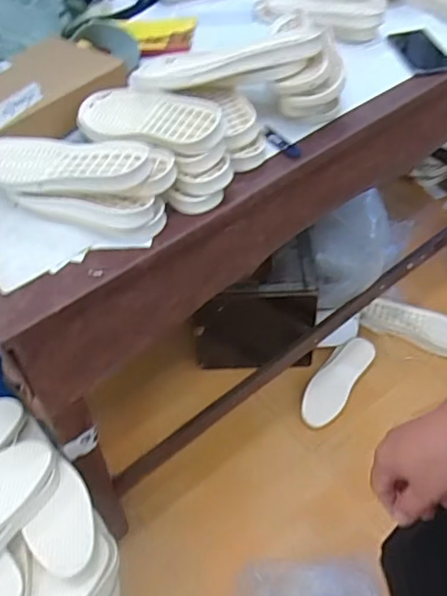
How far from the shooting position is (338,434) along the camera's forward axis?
4.337ft

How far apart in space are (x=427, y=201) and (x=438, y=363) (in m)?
0.654

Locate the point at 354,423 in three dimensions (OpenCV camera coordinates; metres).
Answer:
(0.304, 0.289, 1.339)

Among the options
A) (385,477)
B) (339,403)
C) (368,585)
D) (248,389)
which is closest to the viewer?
(385,477)

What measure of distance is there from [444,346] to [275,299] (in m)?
0.494

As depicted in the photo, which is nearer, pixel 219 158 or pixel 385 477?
pixel 385 477

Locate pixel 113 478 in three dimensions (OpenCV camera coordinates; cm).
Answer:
(-22.1, 35.9, 112.3)

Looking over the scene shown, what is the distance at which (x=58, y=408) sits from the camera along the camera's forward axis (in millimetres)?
800

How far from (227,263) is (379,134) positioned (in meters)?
0.342

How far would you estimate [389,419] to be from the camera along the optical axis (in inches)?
53.25

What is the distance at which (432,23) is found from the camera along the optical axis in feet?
3.587

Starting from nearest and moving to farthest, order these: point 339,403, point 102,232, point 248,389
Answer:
point 102,232 → point 248,389 → point 339,403

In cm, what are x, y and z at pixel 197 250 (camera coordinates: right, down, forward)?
(-3.9, -7.0, 81.1)

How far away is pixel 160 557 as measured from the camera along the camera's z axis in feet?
3.769

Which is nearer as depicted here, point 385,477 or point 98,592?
point 385,477

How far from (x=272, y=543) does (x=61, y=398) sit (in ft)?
2.013

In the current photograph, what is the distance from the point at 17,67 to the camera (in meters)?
0.922

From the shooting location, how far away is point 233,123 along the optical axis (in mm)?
836

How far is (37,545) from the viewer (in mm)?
780

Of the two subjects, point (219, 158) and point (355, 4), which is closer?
point (219, 158)

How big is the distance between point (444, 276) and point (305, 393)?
56.3cm

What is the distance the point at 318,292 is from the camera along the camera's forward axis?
131.1 cm

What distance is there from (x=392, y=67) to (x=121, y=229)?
0.732m
